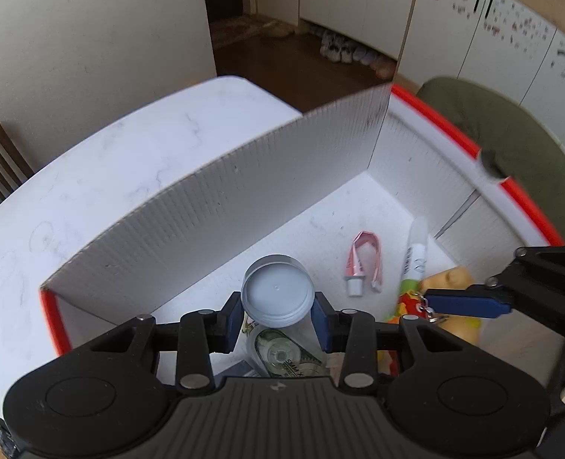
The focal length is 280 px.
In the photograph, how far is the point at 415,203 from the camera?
233 mm

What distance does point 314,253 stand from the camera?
227mm

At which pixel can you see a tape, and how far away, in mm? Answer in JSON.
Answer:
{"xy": [284, 357], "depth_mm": 175}

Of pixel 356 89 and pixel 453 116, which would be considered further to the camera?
pixel 356 89

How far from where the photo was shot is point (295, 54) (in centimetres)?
180.2

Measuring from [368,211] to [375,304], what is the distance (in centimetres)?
8.6

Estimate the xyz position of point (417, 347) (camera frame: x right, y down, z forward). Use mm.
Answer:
(41, 35, 72)

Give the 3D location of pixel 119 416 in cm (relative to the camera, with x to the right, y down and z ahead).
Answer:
(-3.4, 3.9, 4.1)

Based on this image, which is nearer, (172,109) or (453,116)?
(172,109)

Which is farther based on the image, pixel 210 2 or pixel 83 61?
pixel 210 2

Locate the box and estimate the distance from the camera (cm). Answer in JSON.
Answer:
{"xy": [243, 177], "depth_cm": 16.1}

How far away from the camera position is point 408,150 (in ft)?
0.682

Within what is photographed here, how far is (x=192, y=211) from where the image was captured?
0.152m

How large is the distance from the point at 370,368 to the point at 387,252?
0.582ft

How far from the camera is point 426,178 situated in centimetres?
20.6

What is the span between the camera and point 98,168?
27.8 centimetres

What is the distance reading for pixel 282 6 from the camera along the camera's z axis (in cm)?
186.6

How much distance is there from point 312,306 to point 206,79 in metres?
1.196

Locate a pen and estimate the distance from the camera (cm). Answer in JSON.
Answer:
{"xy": [415, 252], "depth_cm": 21.1}

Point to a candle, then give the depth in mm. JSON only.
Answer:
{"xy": [277, 296], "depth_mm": 144}

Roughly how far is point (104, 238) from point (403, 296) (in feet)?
0.634

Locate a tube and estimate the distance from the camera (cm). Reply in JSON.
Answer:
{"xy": [353, 266], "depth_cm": 20.0}
